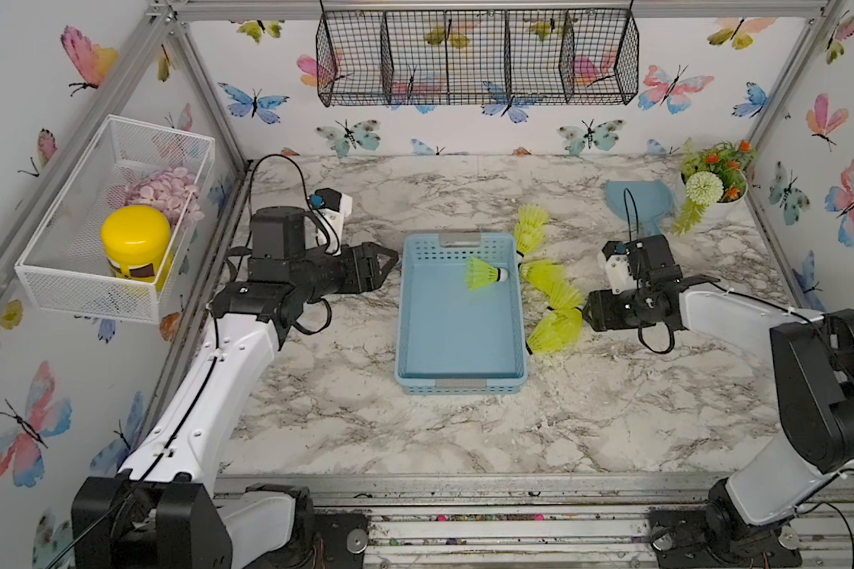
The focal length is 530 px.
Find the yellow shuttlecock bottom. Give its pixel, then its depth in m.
(479, 272), 0.997 m
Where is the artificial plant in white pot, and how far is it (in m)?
(715, 178), 0.988 m
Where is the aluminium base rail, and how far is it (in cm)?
(552, 525), 77.4 cm
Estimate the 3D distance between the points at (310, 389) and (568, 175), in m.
0.708
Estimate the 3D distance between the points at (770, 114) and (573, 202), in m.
0.457
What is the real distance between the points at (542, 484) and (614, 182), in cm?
66.0
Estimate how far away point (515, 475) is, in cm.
82.5
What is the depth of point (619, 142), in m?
1.236
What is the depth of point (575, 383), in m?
0.905
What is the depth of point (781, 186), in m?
1.139
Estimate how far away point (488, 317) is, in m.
0.978
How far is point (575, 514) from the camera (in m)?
0.785
